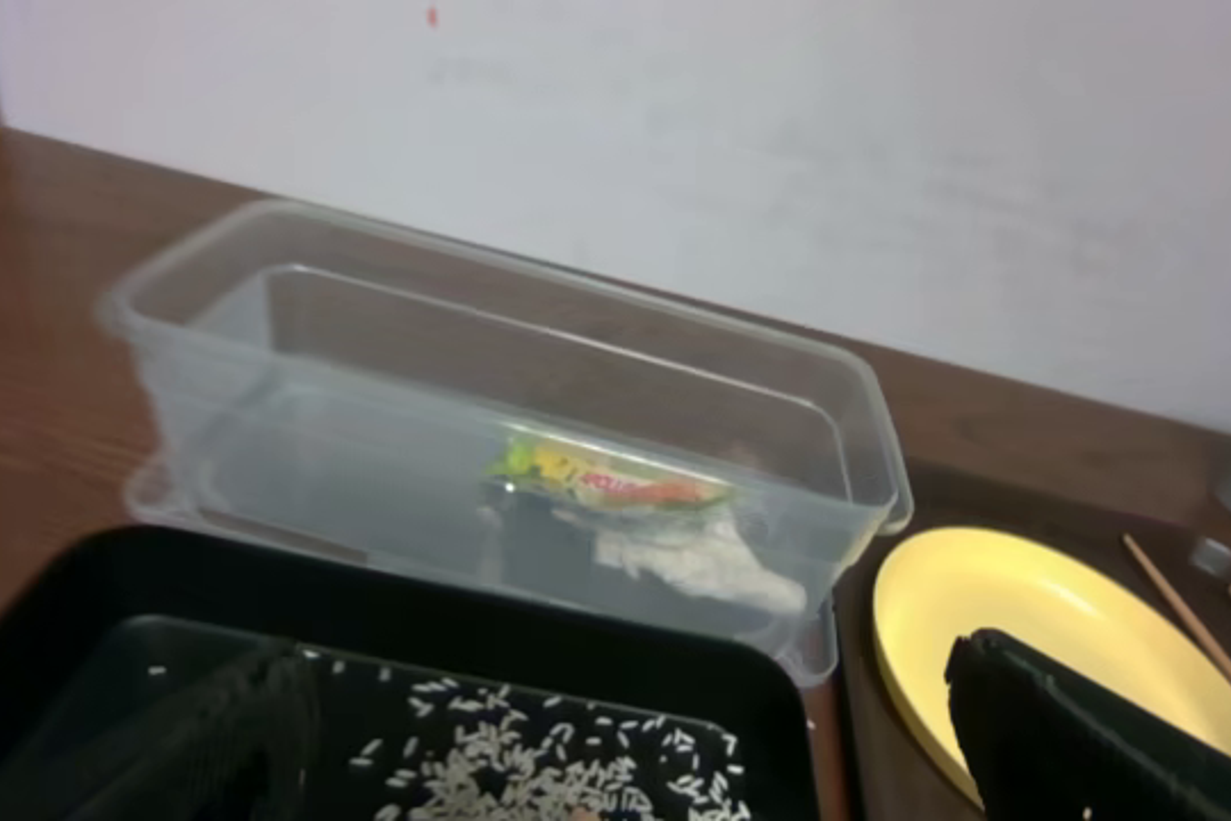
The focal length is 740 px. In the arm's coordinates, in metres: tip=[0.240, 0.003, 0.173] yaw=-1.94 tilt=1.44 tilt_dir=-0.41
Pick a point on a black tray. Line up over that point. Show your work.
Black tray: at (137, 573)
Going straight down, the gripper lands: below the picture
Gap right in the picture: about -0.145 m
Gap up in the picture: about 0.130 m
Picture right, in the arm's axes = (cos(yaw), sin(yaw)) = (cos(-1.94), sin(-1.94)) = (-0.361, -0.933)
Picture up, in the arm's axes = (-sin(yaw), cos(yaw)) = (0.933, -0.361)
Move = gap right * picture right + gap up * picture up = -0.145 * (-0.361, -0.933) + 0.130 * (0.933, -0.361) = (0.174, 0.088) m
Goal = tip + move = (0.240, 0.003) + (0.174, 0.088) = (0.414, 0.091) m
Distance to move = sqrt(0.174^2 + 0.088^2) = 0.195 m
Lined up before moving (within 0.02 m)? 0.195 >= 0.02, so no
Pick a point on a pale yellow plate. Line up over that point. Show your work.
Pale yellow plate: at (969, 580)
Going straight down, the gripper lands: below the picture
Gap right in the picture: about 0.233 m
Gap up in the picture: about 0.219 m
Picture right, in the arm's axes = (cos(yaw), sin(yaw)) = (cos(-1.94), sin(-1.94)) = (-0.361, -0.933)
Picture up, in the arm's axes = (-sin(yaw), cos(yaw)) = (0.933, -0.361)
Move = gap right * picture right + gap up * picture up = 0.233 * (-0.361, -0.933) + 0.219 * (0.933, -0.361) = (0.120, -0.296) m
Goal = tip + move = (0.240, 0.003) + (0.120, -0.296) = (0.360, -0.293) m
Distance to move = sqrt(0.120^2 + (-0.296)^2) = 0.319 m
Lined up before moving (within 0.02 m)? 0.319 >= 0.02, so no
